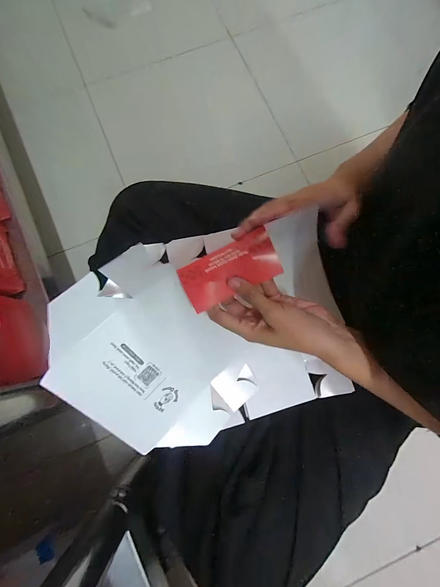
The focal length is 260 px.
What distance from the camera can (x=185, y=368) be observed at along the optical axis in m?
0.362

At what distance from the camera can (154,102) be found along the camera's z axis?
700 mm

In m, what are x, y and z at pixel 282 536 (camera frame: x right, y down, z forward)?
(0.076, 0.295, 0.322)

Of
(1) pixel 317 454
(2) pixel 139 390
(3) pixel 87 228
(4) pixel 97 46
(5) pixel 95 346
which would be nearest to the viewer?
(5) pixel 95 346

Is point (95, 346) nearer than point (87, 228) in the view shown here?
Yes

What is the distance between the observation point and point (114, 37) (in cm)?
75.3

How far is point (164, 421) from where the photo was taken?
350mm

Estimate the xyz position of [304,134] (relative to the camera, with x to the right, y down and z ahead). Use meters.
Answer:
(0.277, -0.520, 0.869)

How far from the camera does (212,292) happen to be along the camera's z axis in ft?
0.965

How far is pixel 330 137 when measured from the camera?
87.2cm

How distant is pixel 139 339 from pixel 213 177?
0.795 metres

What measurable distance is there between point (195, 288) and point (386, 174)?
26.6 cm

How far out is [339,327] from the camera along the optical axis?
0.277 meters

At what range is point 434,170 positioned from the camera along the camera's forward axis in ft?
0.986

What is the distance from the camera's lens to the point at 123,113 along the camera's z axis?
71.7cm

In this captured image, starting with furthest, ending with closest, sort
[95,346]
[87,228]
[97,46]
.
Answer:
1. [97,46]
2. [87,228]
3. [95,346]

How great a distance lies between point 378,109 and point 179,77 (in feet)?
2.019

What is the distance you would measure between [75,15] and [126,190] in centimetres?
65.9

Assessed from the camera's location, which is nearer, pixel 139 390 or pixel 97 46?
pixel 139 390

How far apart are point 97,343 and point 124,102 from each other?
69.6cm

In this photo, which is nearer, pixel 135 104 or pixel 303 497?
pixel 303 497

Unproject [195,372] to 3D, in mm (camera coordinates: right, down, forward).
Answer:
(-34, 110, 370)

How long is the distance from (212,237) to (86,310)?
0.675 feet
